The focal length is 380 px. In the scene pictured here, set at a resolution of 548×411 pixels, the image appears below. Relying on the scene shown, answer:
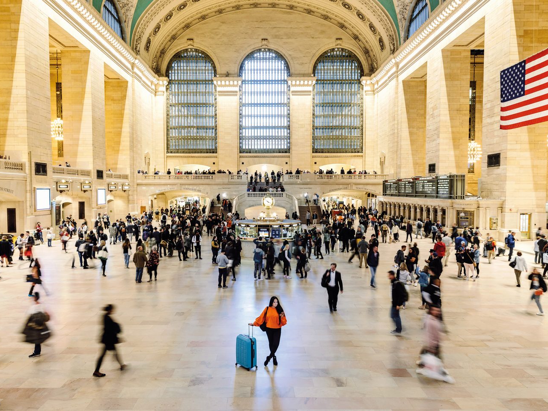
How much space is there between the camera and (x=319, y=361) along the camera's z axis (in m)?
6.06

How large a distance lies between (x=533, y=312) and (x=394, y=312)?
3.75m

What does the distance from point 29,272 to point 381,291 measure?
11.0m

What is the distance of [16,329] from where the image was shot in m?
7.26

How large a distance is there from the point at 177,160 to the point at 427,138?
86.3ft

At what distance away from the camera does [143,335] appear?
698cm

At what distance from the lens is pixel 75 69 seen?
84.6 ft

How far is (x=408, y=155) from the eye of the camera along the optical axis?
3301 centimetres

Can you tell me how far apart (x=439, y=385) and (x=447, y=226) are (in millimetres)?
17179

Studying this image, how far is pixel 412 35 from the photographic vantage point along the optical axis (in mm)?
29982

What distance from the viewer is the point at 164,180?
3379 cm

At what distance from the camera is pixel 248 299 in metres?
9.40

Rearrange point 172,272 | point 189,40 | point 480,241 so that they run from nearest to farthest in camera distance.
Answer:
point 172,272 → point 480,241 → point 189,40

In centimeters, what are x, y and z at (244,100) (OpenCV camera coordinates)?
(-331, -1175, 4295)

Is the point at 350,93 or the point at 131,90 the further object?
the point at 350,93

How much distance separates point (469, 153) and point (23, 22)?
33749 millimetres

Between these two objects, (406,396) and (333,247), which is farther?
(333,247)

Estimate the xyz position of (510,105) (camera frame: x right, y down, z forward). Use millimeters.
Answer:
(10358, -4364, 17124)

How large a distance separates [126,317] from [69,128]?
22.4 metres

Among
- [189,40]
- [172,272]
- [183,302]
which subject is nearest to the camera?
[183,302]

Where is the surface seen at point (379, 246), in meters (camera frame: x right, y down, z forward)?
(5.09, 1.98, 18.70)

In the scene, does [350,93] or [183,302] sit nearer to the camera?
[183,302]

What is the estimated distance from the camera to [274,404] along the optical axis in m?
4.84
